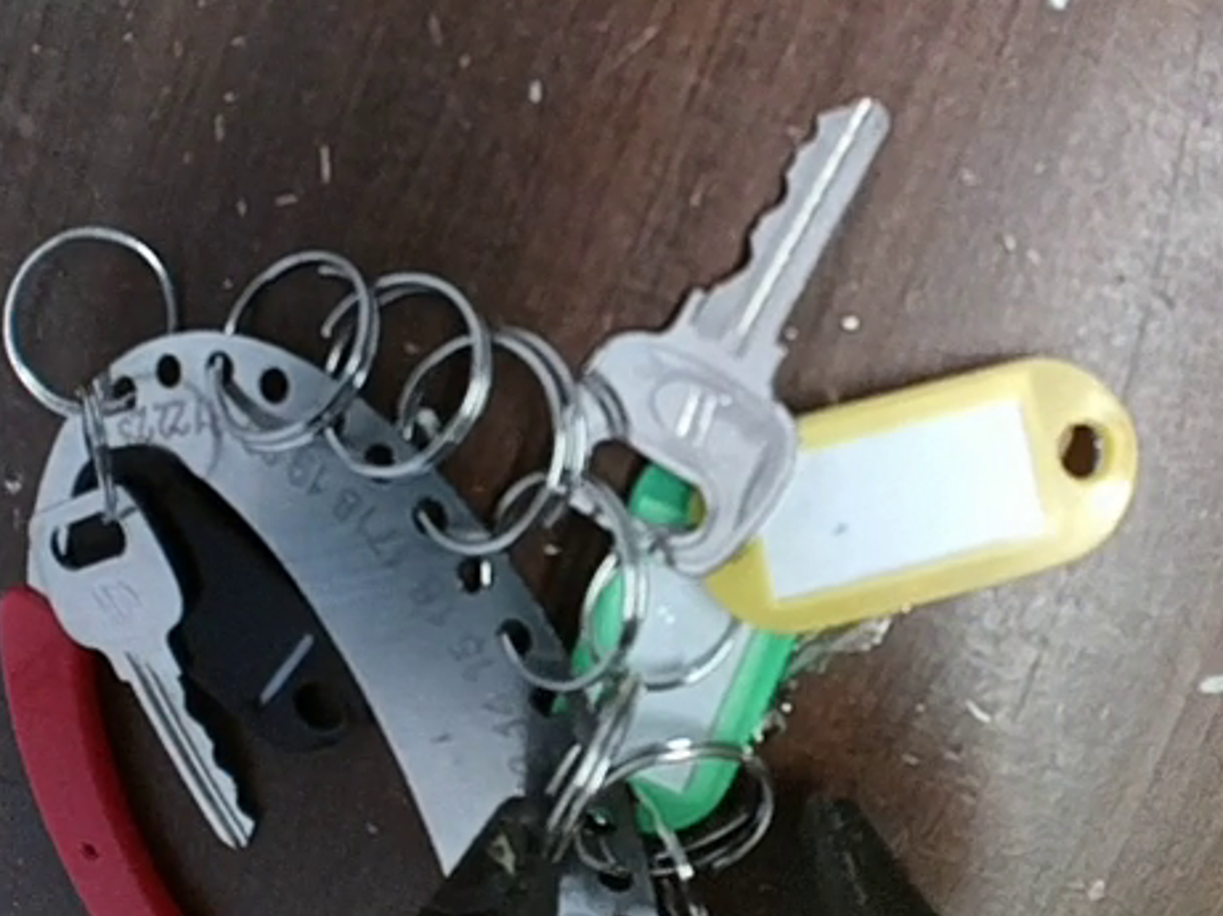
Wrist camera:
[request] Which one, the yellow tag at (945, 487) or the key at (112, 590), is not the rightmost of the two?
[reply] the key
[request] Reading the objects left to right like words in a sentence, does the key at (112, 590) come after or before the yellow tag at (945, 487)?
[reply] before
